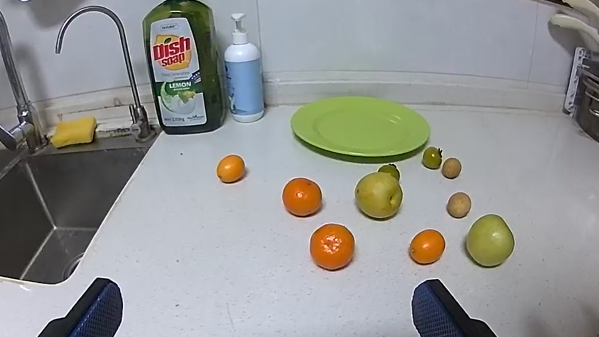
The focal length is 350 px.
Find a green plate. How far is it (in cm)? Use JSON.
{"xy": [355, 127], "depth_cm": 55.8}
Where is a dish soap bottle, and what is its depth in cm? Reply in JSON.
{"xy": [183, 57], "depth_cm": 51.1}
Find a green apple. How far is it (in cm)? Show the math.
Location: (377, 194)
Edges: (378, 171), (378, 218)
Apparent size = 218 - 171 = 47 px
Actual size ≈ 4.9 cm
Distance = focal length · actual size / apparent size = 350 · 4.9 / 47 = 36.5 cm
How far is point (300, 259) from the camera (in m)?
0.333
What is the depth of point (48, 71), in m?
0.654
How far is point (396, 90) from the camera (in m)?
0.637
